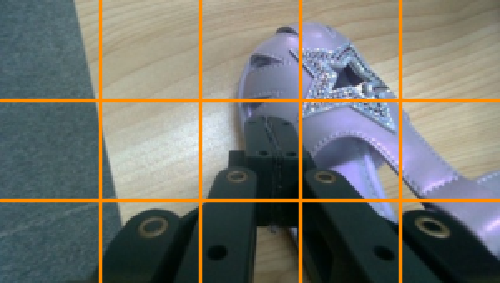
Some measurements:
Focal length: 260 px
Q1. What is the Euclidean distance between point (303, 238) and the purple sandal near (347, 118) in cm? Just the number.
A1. 4.9

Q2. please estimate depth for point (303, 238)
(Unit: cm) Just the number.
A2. 7.9

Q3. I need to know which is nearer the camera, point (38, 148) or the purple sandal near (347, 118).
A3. purple sandal near (347, 118)

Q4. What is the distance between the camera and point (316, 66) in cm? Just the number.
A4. 10.9

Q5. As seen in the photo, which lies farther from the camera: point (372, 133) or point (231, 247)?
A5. point (372, 133)

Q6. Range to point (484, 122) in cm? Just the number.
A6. 17.0

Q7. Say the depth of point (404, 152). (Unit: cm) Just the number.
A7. 9.2

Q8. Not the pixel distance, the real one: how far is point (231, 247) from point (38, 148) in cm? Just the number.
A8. 87.1

